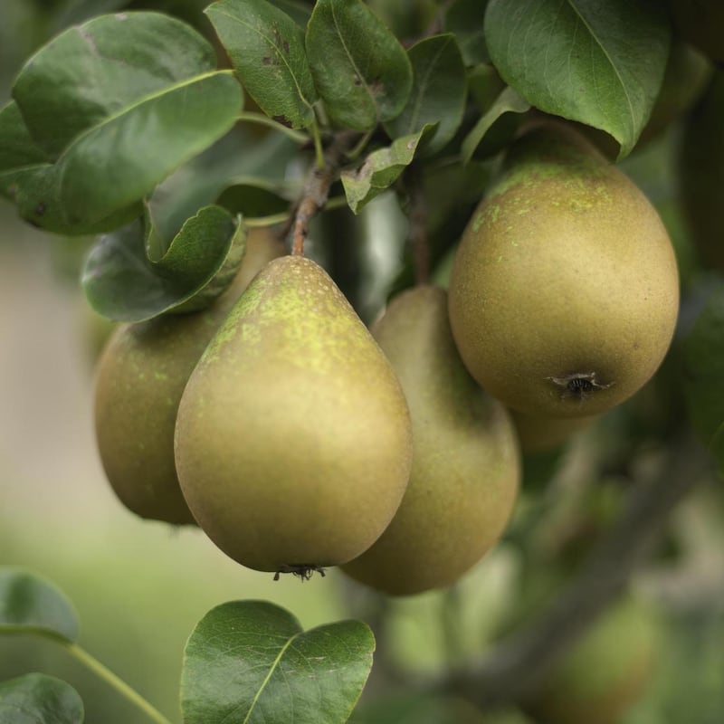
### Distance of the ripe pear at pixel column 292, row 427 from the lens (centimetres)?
~42 centimetres

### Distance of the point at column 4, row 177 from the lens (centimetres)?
~47 centimetres

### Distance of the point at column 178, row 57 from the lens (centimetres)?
~47 centimetres

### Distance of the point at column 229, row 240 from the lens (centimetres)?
~49 centimetres

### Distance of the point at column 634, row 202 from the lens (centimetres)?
~48 centimetres

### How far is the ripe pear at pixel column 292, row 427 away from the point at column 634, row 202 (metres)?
~0.14 metres

